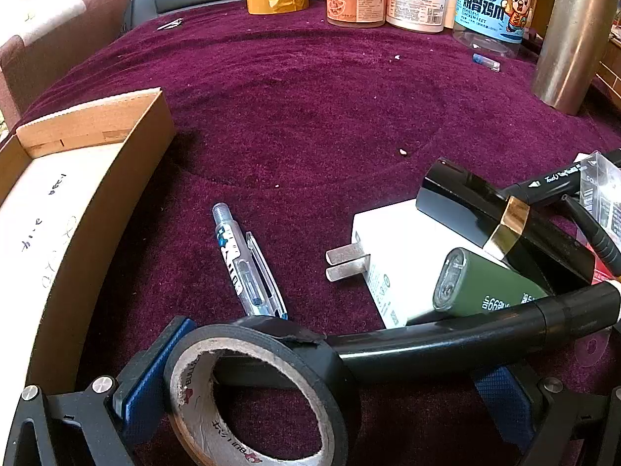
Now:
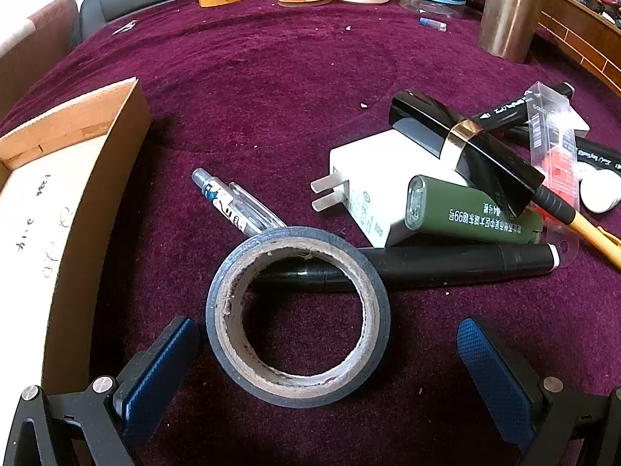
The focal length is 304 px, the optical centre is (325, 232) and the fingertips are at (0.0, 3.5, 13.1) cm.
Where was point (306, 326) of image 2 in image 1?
[297, 407]
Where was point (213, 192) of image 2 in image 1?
[224, 238]
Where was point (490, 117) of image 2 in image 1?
[540, 186]
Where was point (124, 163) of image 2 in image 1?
[137, 180]
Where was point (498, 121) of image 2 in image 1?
[548, 191]
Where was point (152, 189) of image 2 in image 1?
[161, 216]
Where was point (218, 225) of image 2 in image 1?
[222, 274]
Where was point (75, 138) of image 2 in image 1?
[96, 140]
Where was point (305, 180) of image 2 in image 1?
[325, 237]
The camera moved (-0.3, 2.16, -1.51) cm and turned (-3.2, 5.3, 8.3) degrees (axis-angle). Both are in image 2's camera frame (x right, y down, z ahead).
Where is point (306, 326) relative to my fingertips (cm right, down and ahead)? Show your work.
Match in image 1: (297, 407)
Lens distortion: too large to triangulate
Depth ≈ 11.2 cm
Right of the camera = (x − centre x) × depth ÷ focal length = (306 − 325) × 11.2 ÷ 304 = -0.7 cm
Down from the camera = (y − centre y) × depth ÷ focal length = (326 − 232) × 11.2 ÷ 304 = 3.5 cm
From the fingertips = (right, down, depth) − fingertips = (-0.7, 3.5, 11.2) − (0.0, 3.5, 13.1) = (-0.7, 0.0, -1.9) cm
Between the fingers? yes
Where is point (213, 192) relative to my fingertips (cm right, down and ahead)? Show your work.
Match in image 1: (224, 238)
Lens distortion: small
Corrected for the turn = (224, 238) rotated by (3.2, -5.3, -8.3) degrees = (193, 238)
Shift in y = 238 − 192 = 46 px
Pixels from centre = 238 − 232 = 6 px
Depth = (focal length × move down − pixels from centre × move ahead) ÷ shift = (304 × 2.16 − 6 × (-1.51)) ÷ 46 = (656.64 − (-9.06)) ÷ 46 = 665.7 ÷ 46 = 14.5 cm
Right of the camera ≈ -5.7 cm
Down from the camera ≈ -2.0 cm
From the fingertips = (right, down, depth) − fingertips = (-5.7, -2.0, 14.5) − (0.0, 3.5, 13.1) = (-5.7, -5.5, 1.4) cm
Between the fingers? no
